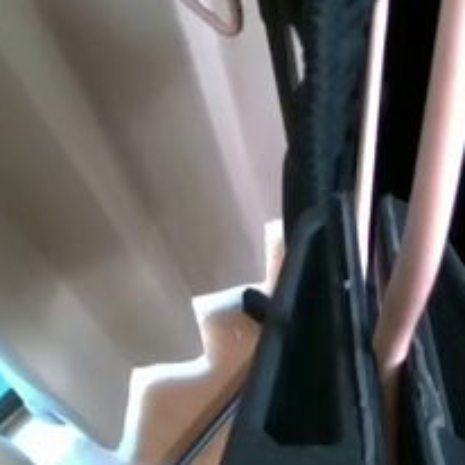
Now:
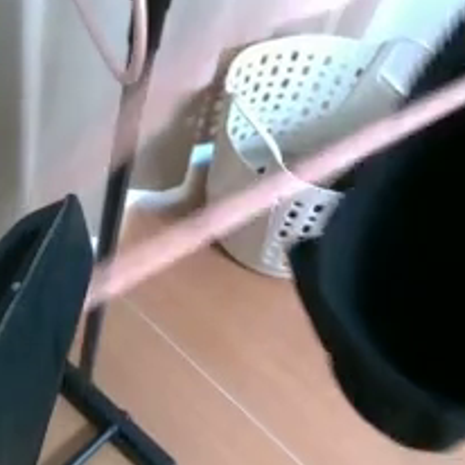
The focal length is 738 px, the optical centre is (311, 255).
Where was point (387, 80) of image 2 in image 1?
out of view
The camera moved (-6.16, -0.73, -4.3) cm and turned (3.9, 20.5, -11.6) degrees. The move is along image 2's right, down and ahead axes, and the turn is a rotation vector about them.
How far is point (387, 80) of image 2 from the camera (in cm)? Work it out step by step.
Same point in image 1: out of view, so can't triangulate
Depth by eye ≈ 144.9 cm
